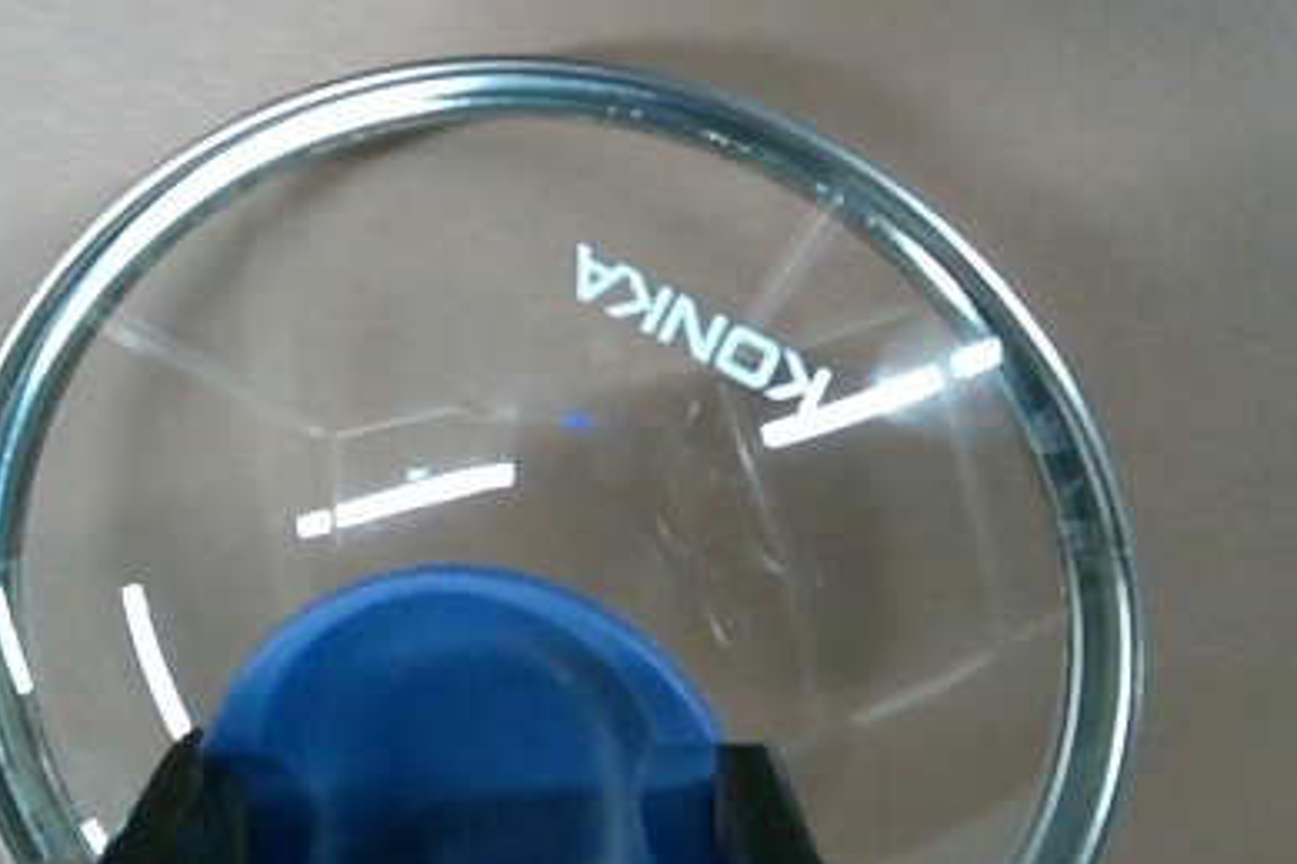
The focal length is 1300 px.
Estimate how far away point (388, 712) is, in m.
0.139
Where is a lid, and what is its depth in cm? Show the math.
Position in the image: (575, 338)
Opposite edges: (0, 837), (1049, 350)
Size in pixels = sqrt((1049 - 0)**2 + (837 - 350)**2) = 1157 px
Real size ~ 16.8 cm
Distance from the camera = focal length * real size / size in pixels = 1300 * 16.8 / 1157 = 18.9 cm
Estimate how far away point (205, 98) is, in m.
0.214
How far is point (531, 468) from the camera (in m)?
0.213
